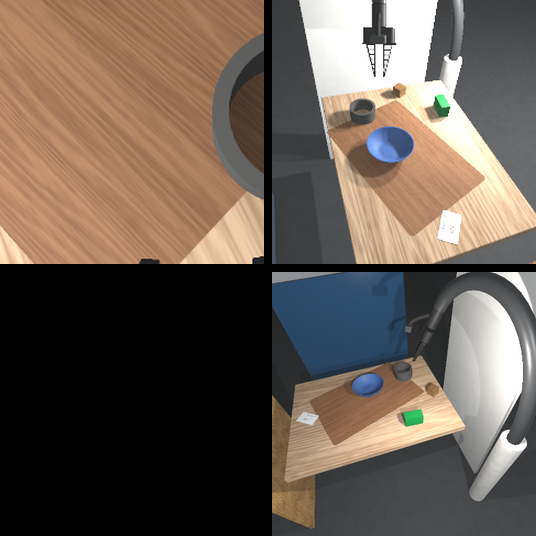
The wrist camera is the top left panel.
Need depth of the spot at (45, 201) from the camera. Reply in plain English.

Looking through the camera, the spot at (45, 201) is about 28.7 cm away.

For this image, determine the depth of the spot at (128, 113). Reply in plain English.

The estimated depth of the spot at (128, 113) from the camera is 28.6 cm.

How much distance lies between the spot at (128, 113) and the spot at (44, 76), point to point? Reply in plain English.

The straight-line distance between the spot at (128, 113) and the spot at (44, 76) is 6.1 cm.

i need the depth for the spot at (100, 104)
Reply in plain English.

The spot at (100, 104) sits 29.0 cm from the camera.

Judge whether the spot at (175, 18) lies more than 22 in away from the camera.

no

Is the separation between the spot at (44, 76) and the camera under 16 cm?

no

